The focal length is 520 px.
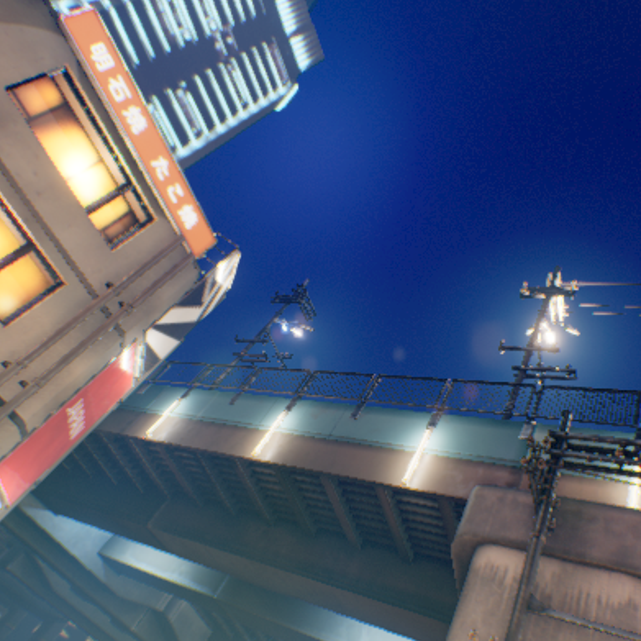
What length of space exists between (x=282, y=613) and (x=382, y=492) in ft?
36.0

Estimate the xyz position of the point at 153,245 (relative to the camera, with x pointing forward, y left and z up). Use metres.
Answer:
(14.05, 4.23, 1.85)

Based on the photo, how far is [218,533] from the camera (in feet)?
59.9

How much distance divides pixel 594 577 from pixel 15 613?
90.8 metres

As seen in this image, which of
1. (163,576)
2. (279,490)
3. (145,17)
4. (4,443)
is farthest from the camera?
(145,17)

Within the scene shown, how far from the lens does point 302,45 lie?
64.8 meters

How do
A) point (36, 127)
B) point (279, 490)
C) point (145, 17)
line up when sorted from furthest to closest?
point (145, 17), point (279, 490), point (36, 127)

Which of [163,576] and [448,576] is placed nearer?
[448,576]

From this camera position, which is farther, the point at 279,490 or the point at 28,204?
the point at 279,490

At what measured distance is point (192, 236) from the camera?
1490 centimetres

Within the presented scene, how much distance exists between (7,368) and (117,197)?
4750 mm

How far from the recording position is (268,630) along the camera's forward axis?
72.4ft

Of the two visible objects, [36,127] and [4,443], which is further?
[36,127]

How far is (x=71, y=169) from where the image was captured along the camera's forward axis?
13.0m

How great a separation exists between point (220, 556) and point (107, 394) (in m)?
7.75

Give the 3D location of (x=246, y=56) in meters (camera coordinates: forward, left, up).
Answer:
(57.25, 7.32, 26.91)

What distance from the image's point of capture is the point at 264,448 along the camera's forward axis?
15.8m

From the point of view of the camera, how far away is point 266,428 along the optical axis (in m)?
16.5

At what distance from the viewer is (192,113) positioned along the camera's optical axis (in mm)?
51398

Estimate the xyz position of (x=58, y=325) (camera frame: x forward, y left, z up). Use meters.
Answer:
(12.04, 5.70, -0.18)

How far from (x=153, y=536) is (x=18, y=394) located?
12.0 metres

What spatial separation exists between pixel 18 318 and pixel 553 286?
16090mm

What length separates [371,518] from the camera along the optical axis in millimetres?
14973
